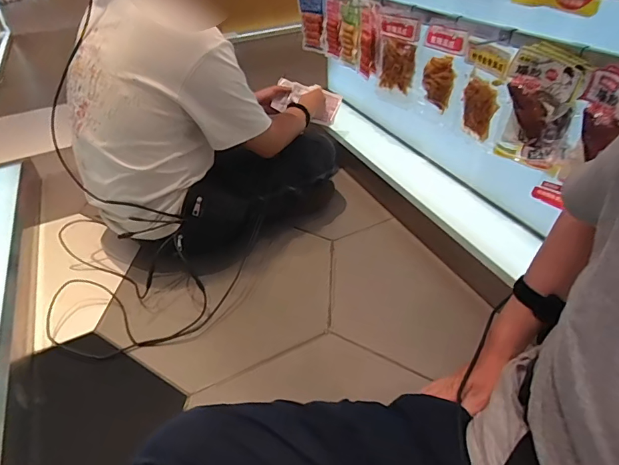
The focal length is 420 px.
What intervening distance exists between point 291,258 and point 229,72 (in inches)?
17.66

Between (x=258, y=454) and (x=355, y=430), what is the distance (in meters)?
0.120

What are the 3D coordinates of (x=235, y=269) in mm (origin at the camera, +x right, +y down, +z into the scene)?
(-177, 88, 1012)

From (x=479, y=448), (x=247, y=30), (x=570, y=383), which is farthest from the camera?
(x=247, y=30)

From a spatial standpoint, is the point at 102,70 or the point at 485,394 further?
the point at 102,70

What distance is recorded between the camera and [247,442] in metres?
0.473

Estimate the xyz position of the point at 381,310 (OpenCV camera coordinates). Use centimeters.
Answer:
(15.9, 17.4, 94.2)

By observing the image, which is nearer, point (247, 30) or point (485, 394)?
point (485, 394)

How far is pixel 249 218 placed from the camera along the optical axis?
1.045 m

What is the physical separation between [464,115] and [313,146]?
0.382 metres

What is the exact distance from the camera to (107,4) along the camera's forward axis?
85.3cm

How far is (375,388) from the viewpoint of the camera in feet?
2.692

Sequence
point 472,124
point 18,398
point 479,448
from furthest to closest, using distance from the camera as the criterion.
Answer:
point 472,124 > point 18,398 > point 479,448

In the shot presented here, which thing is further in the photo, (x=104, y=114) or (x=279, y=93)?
(x=279, y=93)

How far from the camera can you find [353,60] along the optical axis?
1393mm

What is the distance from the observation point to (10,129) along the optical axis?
1.860 metres

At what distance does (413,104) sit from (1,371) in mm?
1166

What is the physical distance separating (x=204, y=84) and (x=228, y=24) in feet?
6.587

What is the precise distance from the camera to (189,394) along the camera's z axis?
79.9cm

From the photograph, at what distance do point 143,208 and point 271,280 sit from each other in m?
0.329

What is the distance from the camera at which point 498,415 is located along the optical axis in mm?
476

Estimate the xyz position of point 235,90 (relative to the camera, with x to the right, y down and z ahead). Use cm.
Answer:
(-15.7, -30.0, 89.9)

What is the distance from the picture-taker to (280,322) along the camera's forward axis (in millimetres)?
929
